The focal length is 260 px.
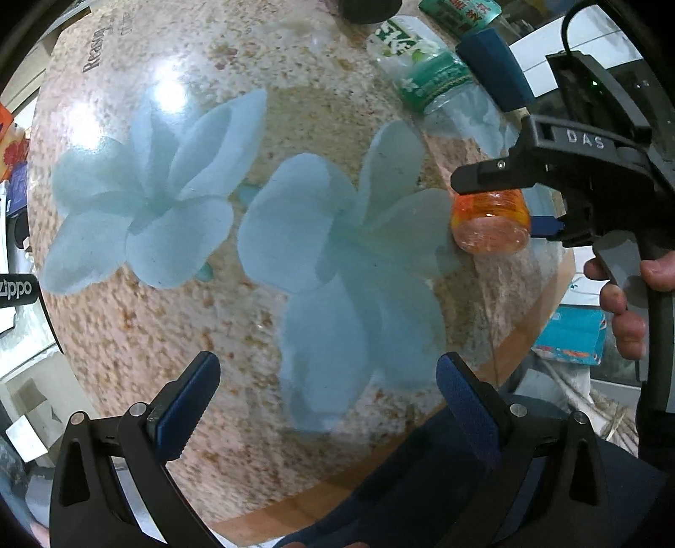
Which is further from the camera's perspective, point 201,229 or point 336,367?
point 336,367

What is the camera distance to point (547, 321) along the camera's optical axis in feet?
0.907

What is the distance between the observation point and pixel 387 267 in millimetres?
178

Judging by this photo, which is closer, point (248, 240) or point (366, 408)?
point (248, 240)

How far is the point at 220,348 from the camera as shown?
14.2 centimetres

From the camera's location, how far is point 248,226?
147 mm

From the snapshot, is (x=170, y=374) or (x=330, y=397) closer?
(x=170, y=374)

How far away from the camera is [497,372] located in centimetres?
23.1

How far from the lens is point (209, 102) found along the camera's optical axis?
0.133 m

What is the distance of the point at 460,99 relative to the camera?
214 millimetres

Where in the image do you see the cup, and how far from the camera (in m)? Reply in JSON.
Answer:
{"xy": [489, 225], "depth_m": 0.155}

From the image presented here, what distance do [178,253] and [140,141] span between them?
8.6 cm

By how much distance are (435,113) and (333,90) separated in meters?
0.105

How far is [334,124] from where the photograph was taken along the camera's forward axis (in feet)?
0.537

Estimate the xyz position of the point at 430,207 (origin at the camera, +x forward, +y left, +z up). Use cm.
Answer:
(19.2, -7.8, 5.8)

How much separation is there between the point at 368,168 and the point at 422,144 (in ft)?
0.213

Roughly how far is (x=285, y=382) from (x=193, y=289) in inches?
3.22

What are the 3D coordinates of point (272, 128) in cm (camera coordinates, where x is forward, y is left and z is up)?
(14.9, 4.0, 10.1)
